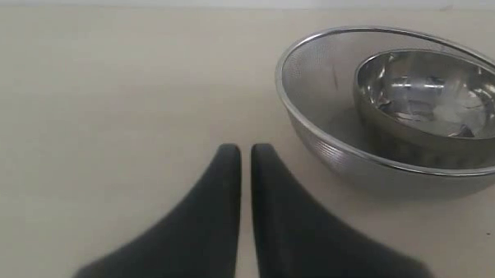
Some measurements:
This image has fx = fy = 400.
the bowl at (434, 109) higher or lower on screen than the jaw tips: higher
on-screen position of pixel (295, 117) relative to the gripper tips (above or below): above
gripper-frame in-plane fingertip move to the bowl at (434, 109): right: 16.0 centimeters and down: 7.6 centimeters
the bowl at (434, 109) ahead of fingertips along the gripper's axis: 21.9 centimeters
